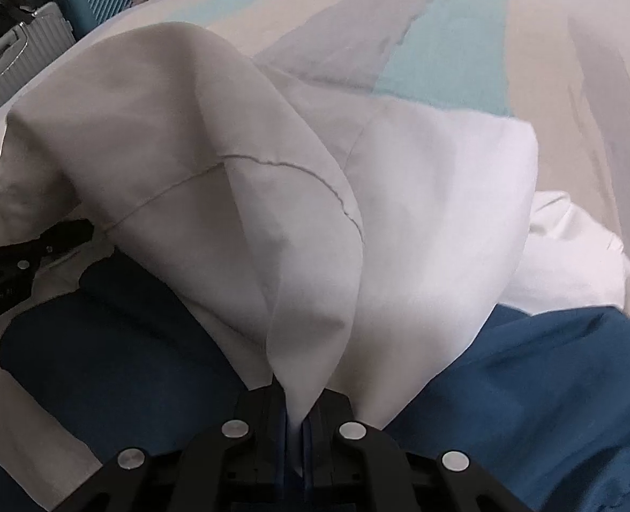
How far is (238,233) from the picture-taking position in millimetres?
116

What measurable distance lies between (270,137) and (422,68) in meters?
0.294

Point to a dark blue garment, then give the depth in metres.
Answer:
(555, 391), 0.126 metres

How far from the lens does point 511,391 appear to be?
13.1 cm

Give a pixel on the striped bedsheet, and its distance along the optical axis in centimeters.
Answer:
[448,59], 32.3 centimeters

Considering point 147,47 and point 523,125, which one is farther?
point 523,125

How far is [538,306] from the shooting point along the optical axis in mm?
152

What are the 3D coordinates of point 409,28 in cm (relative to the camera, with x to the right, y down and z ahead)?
(13.7, -32.3, 36.6)

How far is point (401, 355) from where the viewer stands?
9.9 cm

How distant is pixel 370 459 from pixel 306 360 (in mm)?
35

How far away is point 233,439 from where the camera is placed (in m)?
0.065

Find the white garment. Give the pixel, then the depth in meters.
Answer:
(303, 235), 0.097 meters

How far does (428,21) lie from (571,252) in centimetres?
42.9

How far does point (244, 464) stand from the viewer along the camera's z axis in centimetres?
6.2

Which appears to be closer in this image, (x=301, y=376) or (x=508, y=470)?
(x=301, y=376)

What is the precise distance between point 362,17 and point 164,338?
18.81 inches

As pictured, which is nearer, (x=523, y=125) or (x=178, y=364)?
(x=178, y=364)

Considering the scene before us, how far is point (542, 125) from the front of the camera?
0.271 m

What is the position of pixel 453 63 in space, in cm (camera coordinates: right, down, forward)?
(16.7, -23.2, 31.7)

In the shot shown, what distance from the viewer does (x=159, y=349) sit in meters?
0.138
